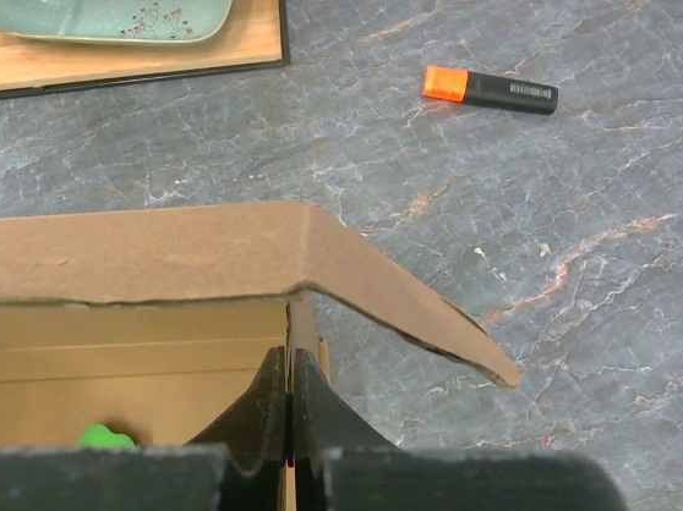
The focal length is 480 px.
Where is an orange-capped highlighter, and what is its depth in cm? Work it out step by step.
Pixel: (451, 84)
Edge pixels: (424, 79), (556, 103)
Size in the image = √((556 - 424)² + (103 - 79)²) = 134 px
Physical size ≈ 10.5 cm
Distance = focal length · physical size / size in the image = 480 · 10.5 / 134 = 37.6 cm
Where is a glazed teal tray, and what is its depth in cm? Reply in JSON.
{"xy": [83, 21], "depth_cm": 41.3}
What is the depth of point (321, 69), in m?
0.414
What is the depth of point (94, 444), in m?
0.311
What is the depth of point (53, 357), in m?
0.280
